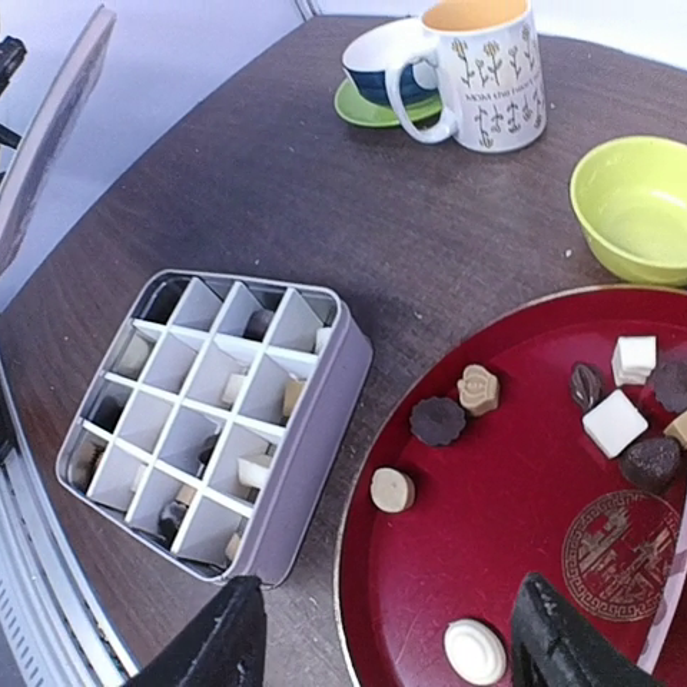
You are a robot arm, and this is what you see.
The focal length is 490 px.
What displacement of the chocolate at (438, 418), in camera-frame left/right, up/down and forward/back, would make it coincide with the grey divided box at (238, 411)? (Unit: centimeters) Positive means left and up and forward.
(11.4, 0.2, 0.9)
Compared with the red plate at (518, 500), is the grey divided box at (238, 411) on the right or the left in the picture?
left
